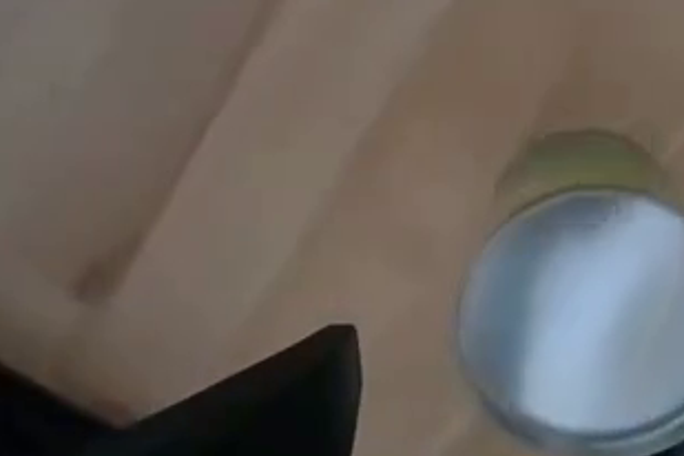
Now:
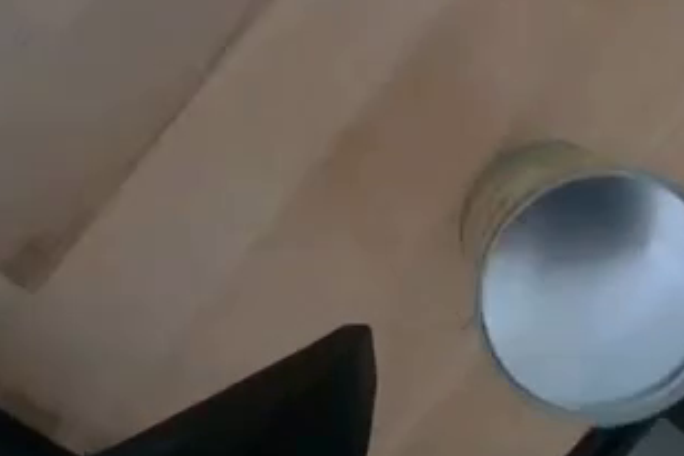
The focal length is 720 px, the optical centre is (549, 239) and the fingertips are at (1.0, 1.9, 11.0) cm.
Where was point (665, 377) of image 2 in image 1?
[681, 409]
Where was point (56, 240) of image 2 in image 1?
[113, 259]
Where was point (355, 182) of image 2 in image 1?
[383, 182]
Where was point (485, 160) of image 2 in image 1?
[515, 150]
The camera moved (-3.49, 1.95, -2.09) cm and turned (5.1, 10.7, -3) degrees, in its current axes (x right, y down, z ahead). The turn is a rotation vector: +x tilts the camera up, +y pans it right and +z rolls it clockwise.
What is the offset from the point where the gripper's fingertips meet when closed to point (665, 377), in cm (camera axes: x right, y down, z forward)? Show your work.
In image 1: (681, 409)
Lens distortion: small
Without the rotation = (681, 409) rotated by (-5.1, -10.7, 3) degrees = (536, 478)
Parallax in x = 536 − 665 = -129 px
Pixels from centre = 536 − 549 = -13 px
Depth = (focal length × move right − pixels from centre × move ahead) / parallax = (720 × (-3.49) − (-13) × (-2.09)) / (-129) = (-2512.8 − 27.17) / (-129) = -2539.97 / (-129) = 19.7 cm
Right of the camera = (x − centre x) × depth / focal length = (665 − 549) × 19.7 / 720 = 3.2 cm
Down from the camera = (y − centre y) × depth / focal length = (377 − 239) × 19.7 / 720 = 3.8 cm
Offset = (right, down, depth) − fingertips = (3.2, 3.8, 19.7) − (1.0, 1.9, 11.0) = (2.2, 1.9, 8.7) cm
Would closing now pinch that exact spot? no
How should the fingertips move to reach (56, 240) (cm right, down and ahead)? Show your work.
In image 1: (113, 259)
Lens distortion: small
Without the rotation = (113, 259) rotated by (-5.1, -10.7, 3) degrees = (-103, 301)
Parallax in x = -103 − 56 = -159 px
Pixels from centre = -103 − 549 = -652 px
Depth = (focal length × move right − pixels from centre × move ahead) / parallax = (720 × (-3.49) − (-652) × (-2.09)) / (-159) = (-2512.8 − 1362.68) / (-159) = -3875.48 / (-159) = 24.4 cm
Right of the camera ≈ -17.0 cm
Down from the camera ≈ 0.0 cm
Offset = (right, down, depth) − fingertips = (-17.0, 0.0, 24.4) − (1.0, 1.9, 11.0) = (-18.0, -1.9, 13.4) cm
Would closing now pinch that exact spot? no
